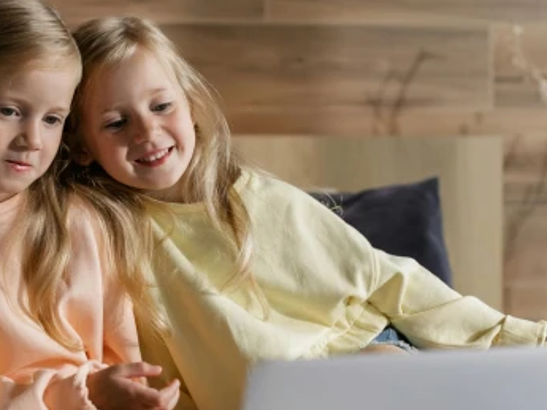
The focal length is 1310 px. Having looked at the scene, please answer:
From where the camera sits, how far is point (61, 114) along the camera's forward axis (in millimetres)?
1506

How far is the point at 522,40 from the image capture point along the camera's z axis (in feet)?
9.70

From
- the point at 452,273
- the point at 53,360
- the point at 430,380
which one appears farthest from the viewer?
the point at 452,273

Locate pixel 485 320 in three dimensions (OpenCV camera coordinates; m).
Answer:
(0.27, 0.15, 1.68)

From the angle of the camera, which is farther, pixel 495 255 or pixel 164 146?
pixel 495 255

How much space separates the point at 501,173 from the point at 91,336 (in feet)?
5.11

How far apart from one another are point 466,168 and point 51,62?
1513mm

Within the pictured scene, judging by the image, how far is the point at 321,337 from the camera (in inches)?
63.5

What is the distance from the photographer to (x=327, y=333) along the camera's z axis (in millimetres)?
1631

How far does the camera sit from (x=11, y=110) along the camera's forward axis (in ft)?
4.85

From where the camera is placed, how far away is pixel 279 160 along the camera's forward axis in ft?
9.20

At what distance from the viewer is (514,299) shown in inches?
117

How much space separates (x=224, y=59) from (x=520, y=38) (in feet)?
2.20

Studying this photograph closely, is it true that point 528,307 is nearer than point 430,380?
No

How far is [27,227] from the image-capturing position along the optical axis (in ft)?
5.07

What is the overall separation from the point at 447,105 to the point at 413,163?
0.20 meters

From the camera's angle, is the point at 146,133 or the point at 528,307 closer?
the point at 146,133

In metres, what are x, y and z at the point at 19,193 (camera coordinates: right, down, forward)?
(-0.31, -0.01, 1.58)

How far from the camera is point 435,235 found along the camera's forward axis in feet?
7.81

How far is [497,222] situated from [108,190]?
4.51ft

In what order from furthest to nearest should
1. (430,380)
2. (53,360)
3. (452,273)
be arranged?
1. (452,273)
2. (53,360)
3. (430,380)

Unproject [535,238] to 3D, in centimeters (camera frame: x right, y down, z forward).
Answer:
(59, 8, 296)

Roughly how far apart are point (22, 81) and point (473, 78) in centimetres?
165
